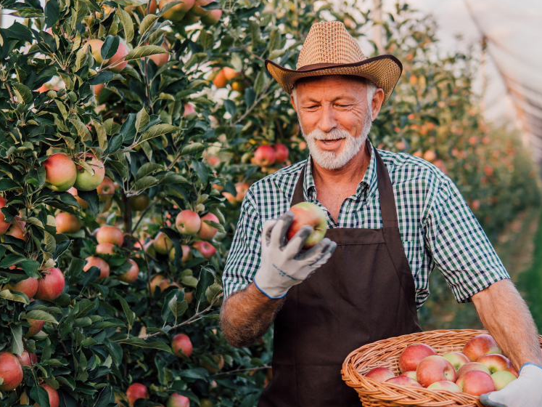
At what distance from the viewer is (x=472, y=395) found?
1094mm

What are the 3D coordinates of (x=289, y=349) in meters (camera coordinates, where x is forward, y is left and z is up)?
(1.54, -0.05, -0.43)

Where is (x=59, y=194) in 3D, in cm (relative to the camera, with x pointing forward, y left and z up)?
(125, 50, 2)

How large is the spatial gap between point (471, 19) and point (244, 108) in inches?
361

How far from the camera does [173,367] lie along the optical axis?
188cm

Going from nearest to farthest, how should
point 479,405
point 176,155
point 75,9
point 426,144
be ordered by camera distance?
point 479,405 < point 75,9 < point 176,155 < point 426,144

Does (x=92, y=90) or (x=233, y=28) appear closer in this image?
(x=92, y=90)

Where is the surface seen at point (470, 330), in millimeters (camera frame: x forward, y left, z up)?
(1557, -592, -376)

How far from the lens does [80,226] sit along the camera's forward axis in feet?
5.67

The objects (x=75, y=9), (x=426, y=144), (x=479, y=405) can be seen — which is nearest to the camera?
(x=479, y=405)

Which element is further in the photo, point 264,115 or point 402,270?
point 264,115

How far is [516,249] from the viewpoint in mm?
10033

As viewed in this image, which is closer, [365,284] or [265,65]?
[365,284]

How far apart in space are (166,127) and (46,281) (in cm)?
48

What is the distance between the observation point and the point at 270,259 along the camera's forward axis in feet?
3.93

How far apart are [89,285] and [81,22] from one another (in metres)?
0.74

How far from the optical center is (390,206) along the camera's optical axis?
1.55 metres

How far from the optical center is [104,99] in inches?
65.7

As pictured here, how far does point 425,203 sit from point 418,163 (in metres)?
0.15

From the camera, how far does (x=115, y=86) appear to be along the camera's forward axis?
1731 mm

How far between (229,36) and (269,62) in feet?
1.19

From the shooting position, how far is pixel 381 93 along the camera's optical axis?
1803 millimetres

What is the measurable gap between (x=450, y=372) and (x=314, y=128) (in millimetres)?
798
